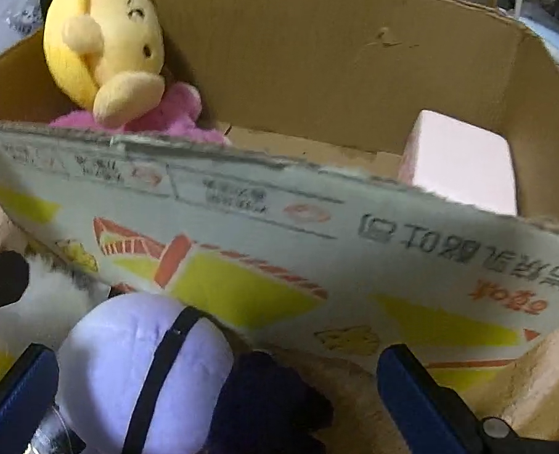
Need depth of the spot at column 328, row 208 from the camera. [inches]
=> 3.2 in
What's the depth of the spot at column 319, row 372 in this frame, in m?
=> 0.158 m
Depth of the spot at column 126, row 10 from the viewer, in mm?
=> 145 mm
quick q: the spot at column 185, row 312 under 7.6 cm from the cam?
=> no
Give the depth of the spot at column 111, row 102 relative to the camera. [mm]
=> 136 mm
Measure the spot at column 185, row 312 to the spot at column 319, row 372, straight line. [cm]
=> 6.7 cm
